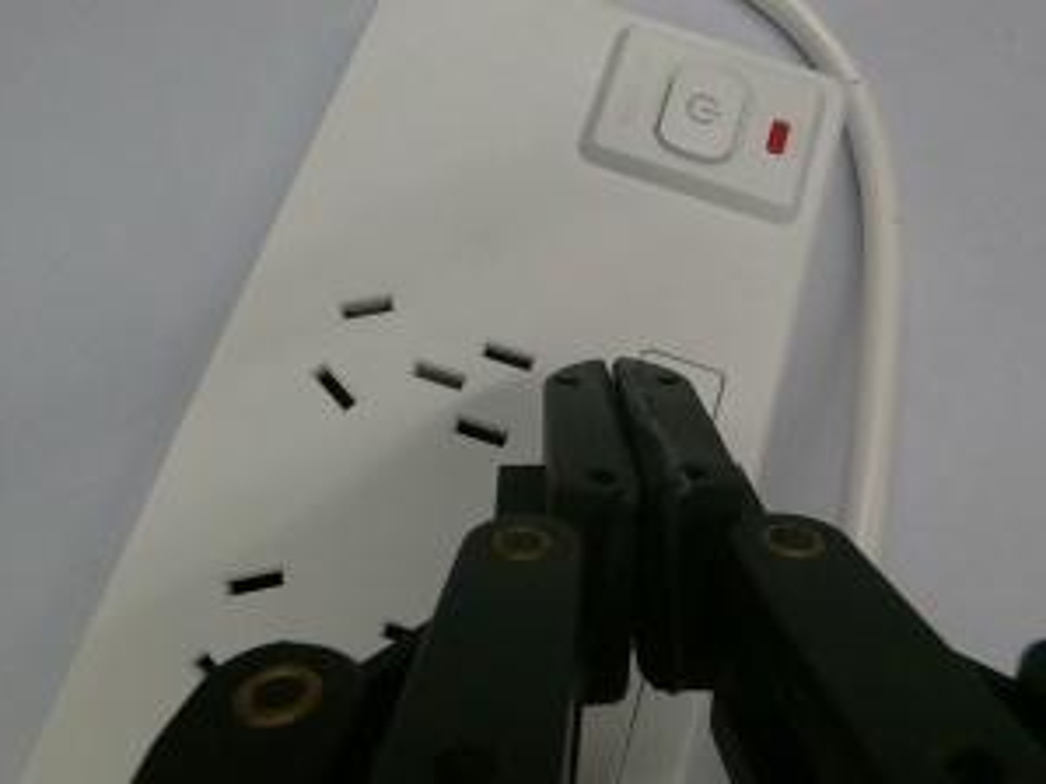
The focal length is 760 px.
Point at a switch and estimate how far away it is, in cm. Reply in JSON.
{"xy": [701, 117], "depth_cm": 12.8}
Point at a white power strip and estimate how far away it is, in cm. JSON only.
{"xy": [550, 208], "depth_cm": 12.4}
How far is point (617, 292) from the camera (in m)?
0.122
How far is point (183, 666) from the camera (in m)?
0.104
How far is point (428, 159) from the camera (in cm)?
12.5
